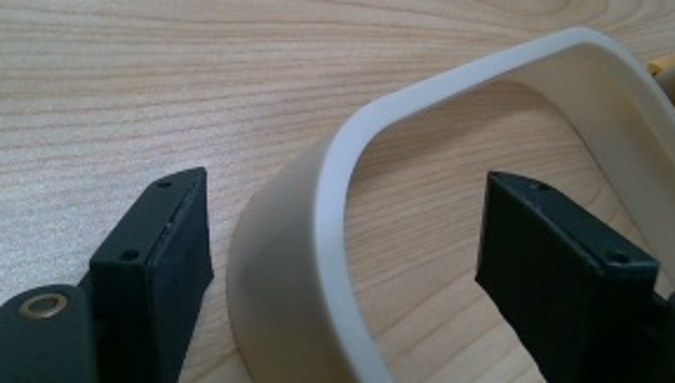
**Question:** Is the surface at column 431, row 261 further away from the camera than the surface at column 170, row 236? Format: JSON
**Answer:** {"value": true}

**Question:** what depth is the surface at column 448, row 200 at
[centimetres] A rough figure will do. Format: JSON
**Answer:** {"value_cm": 16}

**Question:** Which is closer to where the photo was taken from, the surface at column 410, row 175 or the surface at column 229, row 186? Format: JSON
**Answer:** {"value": "surface at column 229, row 186"}

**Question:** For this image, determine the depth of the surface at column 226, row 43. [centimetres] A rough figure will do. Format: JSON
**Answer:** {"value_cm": 13}

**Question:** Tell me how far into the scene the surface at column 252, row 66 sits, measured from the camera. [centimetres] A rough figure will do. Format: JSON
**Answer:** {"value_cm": 13}

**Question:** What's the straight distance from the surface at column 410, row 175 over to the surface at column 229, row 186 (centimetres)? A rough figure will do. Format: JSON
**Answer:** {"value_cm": 6}

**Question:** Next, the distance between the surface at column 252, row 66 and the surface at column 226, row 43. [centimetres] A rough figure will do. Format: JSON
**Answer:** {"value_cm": 1}

